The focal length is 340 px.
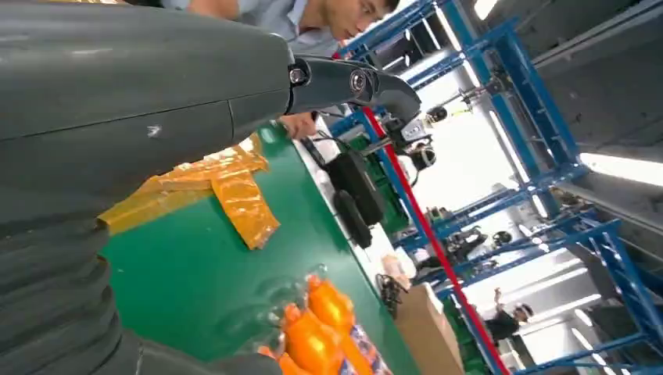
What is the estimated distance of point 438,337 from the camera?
34.33 inches
